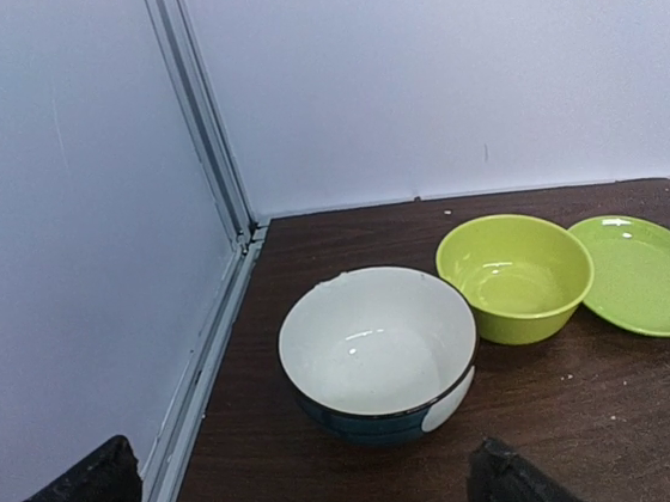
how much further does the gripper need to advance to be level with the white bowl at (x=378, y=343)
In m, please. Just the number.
0.150

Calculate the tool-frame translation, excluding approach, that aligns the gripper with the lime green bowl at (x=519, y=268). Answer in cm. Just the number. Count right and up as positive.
[17.1, -4.0]

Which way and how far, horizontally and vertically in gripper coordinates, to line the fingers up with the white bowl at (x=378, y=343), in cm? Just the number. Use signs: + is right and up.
[4.9, -7.2]

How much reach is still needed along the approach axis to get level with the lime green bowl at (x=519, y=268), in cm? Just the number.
19.7

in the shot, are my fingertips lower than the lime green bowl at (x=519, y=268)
yes

